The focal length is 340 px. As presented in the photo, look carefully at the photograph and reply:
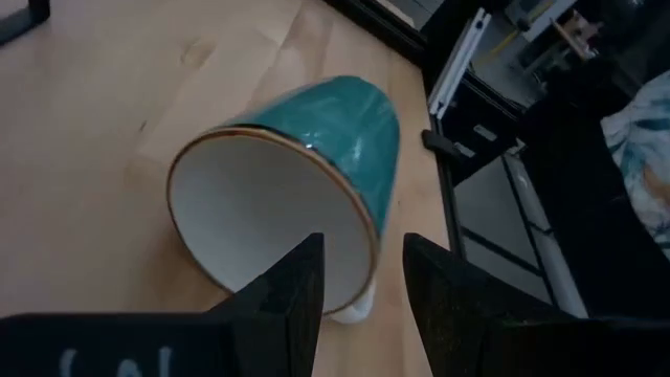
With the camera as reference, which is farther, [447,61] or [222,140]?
[447,61]

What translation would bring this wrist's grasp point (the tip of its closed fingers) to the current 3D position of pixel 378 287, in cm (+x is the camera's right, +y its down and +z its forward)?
(1.7, 4.5, 11.8)

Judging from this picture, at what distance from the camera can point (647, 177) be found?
1925 mm

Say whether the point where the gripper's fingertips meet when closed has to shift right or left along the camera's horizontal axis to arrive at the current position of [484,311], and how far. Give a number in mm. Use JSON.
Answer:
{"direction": "right", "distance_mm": 17}

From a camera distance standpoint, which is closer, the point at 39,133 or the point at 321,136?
the point at 321,136

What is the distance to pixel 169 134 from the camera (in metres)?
0.204

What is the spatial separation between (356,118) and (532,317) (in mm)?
111

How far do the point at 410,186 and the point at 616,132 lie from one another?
263.8 centimetres

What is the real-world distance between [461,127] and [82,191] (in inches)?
20.85

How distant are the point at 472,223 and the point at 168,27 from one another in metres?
2.013

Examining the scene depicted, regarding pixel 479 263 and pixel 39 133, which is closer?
pixel 39 133

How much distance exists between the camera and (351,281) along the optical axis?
14.1 centimetres

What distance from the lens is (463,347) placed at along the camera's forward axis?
6.9cm

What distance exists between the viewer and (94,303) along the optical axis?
5.50 inches

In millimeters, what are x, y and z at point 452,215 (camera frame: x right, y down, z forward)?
(110, 22, 324)

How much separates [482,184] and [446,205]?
7.351 ft

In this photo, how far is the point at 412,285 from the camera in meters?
0.095

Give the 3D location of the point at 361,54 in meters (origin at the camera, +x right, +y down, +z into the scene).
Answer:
(0.030, -0.170, 0.418)

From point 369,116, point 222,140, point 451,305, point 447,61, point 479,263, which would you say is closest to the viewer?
point 451,305

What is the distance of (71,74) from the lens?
189mm

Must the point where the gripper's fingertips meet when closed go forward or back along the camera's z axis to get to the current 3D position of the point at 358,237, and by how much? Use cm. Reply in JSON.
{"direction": "forward", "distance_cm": 1.8}

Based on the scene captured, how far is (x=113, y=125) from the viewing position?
0.187 meters

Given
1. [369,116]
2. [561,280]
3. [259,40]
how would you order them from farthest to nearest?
[561,280], [259,40], [369,116]

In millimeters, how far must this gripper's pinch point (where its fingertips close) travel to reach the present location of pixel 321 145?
41

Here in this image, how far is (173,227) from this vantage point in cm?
17.5

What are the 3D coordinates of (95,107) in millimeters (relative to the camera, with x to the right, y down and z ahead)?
(-135, -47, 187)

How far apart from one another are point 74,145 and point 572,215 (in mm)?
2764
